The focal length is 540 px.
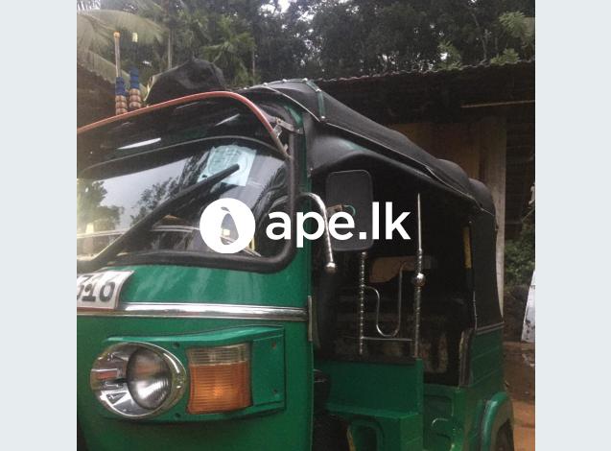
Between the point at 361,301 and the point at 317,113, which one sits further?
the point at 361,301

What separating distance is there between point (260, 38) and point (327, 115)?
169cm

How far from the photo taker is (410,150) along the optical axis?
2.41 metres

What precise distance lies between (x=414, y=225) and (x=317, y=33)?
4.28 feet

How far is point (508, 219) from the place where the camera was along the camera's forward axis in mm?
5805

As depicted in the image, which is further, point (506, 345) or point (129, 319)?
point (506, 345)

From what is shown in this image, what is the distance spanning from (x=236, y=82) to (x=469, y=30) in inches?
59.4

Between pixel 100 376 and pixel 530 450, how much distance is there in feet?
9.23

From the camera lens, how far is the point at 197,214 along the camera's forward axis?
73.6 inches

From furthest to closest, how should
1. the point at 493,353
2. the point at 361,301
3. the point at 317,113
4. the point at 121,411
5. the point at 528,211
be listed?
the point at 493,353, the point at 528,211, the point at 361,301, the point at 317,113, the point at 121,411

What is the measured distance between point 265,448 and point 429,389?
154cm

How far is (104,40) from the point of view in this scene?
382 cm

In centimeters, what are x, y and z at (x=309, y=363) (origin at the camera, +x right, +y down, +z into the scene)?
(1, 48, 190)

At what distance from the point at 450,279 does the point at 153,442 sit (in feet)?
7.11

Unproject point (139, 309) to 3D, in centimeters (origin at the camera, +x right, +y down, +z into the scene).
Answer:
(-52, 26, 168)

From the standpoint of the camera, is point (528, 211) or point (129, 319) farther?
point (528, 211)

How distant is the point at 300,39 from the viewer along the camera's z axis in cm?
329

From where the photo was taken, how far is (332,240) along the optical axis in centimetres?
193

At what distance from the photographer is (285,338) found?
71.8 inches

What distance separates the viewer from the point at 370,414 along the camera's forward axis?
239 cm

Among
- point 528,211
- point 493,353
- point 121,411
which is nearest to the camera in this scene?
point 121,411

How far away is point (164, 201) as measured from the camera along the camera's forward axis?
1.92 meters

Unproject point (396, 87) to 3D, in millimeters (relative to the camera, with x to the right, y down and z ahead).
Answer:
(830, -1254, 4910)
